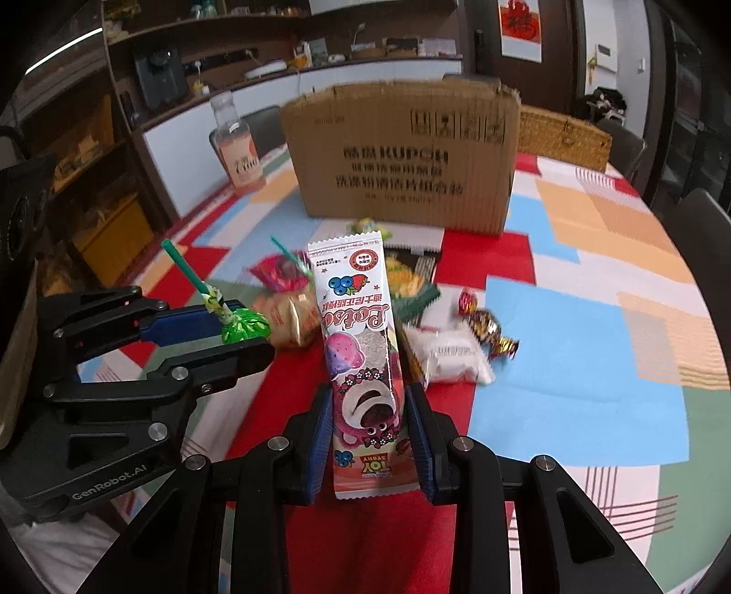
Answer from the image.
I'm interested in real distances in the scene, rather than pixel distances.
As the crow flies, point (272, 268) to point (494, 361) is 19.1 cm.
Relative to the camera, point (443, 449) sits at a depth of 7.2 cm.
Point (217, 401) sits 18.9 cm from the camera.
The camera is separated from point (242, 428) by 17.4 cm.
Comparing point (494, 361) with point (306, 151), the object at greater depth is point (306, 151).
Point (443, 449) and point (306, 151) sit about 29.0 cm from each other.
